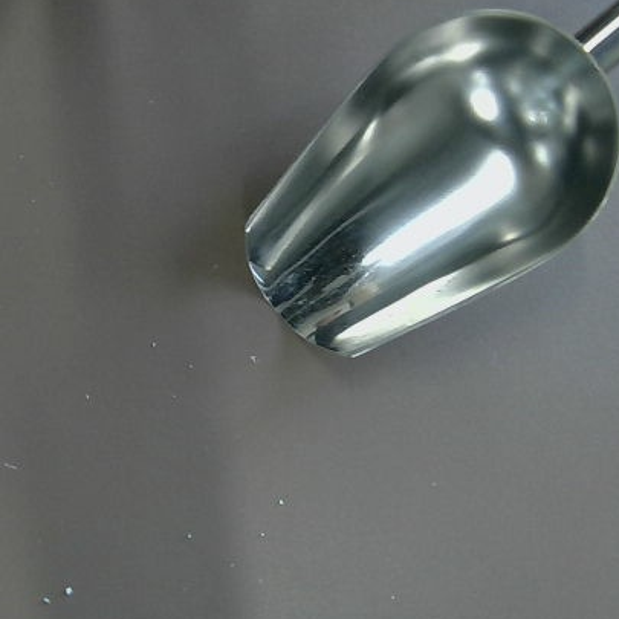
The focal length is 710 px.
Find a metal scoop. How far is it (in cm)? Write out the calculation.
Position in the image: (442, 184)
Opposite edges: (440, 25), (554, 250)
Apparent size = sqrt((554 - 440)^2 + (250 - 25)^2) = 252 px
Physical size: about 9.6 cm
Distance = focal length * physical size / apparent size = 710 * 9.6 / 252 = 27.0 cm
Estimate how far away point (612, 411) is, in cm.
29.3
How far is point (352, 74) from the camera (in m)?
0.302
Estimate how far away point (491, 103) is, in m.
0.271
